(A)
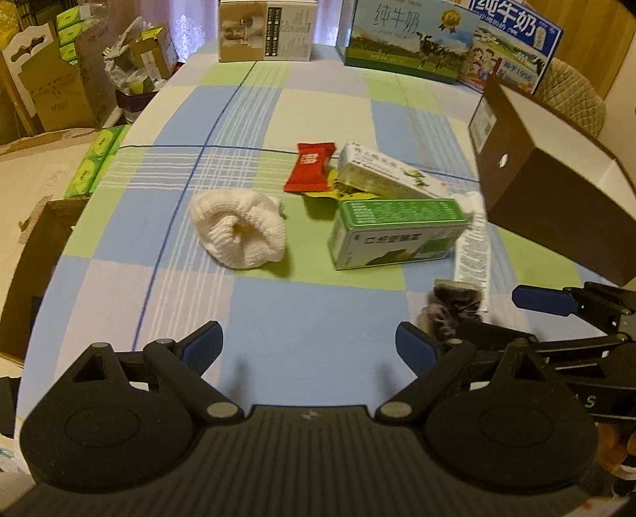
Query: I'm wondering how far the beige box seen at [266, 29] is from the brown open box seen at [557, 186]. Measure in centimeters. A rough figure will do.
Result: 53 cm
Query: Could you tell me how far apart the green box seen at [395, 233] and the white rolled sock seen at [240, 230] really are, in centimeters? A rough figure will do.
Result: 12 cm
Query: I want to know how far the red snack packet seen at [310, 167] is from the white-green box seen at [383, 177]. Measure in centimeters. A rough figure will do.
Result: 8 cm
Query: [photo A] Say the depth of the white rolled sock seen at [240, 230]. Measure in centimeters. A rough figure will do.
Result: 22 cm
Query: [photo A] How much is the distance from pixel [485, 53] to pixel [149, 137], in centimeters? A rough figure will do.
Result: 72 cm
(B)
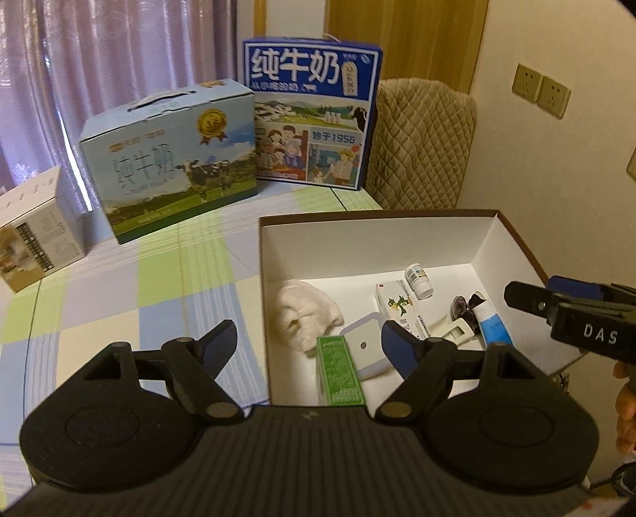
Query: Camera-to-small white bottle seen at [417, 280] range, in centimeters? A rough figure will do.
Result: 39 cm
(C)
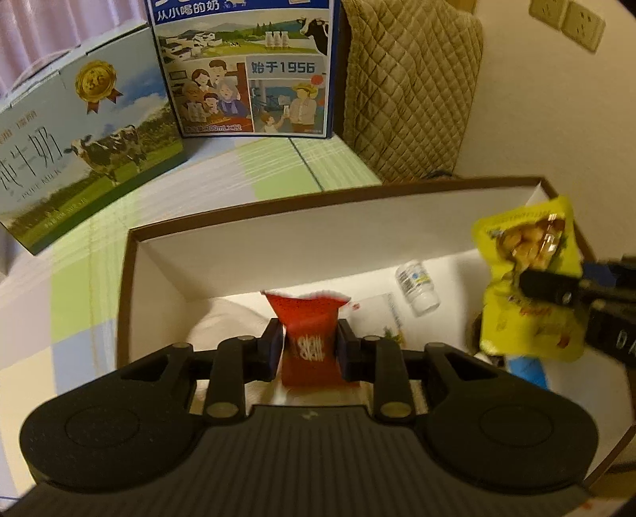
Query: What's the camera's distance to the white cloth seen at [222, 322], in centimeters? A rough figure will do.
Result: 22 cm
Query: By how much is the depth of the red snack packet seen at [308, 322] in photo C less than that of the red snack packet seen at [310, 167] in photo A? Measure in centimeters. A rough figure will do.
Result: 16 cm
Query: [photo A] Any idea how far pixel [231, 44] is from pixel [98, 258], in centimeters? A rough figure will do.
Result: 46 cm
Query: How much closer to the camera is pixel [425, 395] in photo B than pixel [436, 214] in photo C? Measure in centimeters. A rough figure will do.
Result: 16 cm
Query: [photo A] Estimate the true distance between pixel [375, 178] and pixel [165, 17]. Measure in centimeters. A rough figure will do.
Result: 158 cm
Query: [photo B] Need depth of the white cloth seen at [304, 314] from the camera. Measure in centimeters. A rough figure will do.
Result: 31 cm
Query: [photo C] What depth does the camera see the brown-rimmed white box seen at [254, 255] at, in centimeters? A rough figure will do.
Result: 22 cm
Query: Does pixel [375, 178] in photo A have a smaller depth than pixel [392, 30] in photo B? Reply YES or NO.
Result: YES
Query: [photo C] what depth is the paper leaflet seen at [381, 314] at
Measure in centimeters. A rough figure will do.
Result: 23 cm
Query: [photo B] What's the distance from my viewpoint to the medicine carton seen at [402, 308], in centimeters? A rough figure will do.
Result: 34 cm
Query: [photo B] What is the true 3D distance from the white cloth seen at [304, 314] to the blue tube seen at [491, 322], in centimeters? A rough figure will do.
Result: 24 cm
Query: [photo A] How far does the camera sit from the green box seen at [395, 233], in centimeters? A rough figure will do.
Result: 23 cm
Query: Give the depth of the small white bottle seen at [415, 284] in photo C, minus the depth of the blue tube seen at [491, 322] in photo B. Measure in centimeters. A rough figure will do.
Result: -8 cm
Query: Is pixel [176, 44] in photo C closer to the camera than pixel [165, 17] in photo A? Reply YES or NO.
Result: YES
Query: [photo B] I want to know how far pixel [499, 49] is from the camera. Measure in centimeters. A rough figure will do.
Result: 55 cm
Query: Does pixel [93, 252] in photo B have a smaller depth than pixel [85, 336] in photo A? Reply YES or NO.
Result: NO
